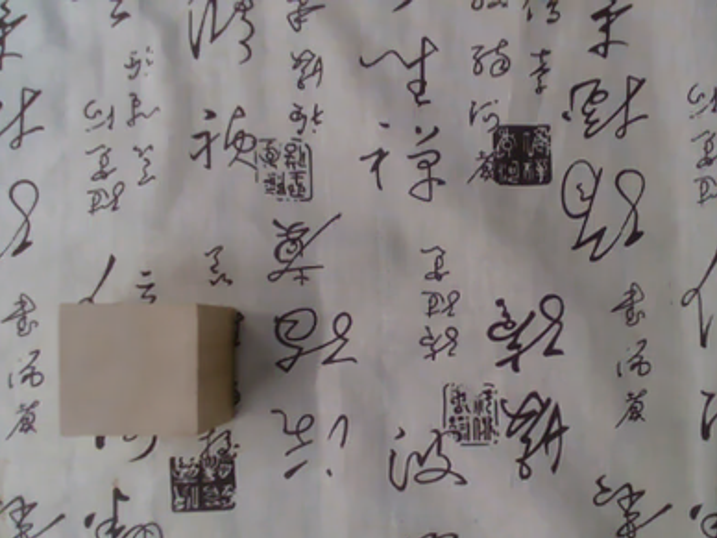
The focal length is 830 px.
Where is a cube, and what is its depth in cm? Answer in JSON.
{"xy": [145, 352], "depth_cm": 36.1}
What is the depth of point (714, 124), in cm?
41.8
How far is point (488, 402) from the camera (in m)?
0.421
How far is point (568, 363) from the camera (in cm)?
42.2
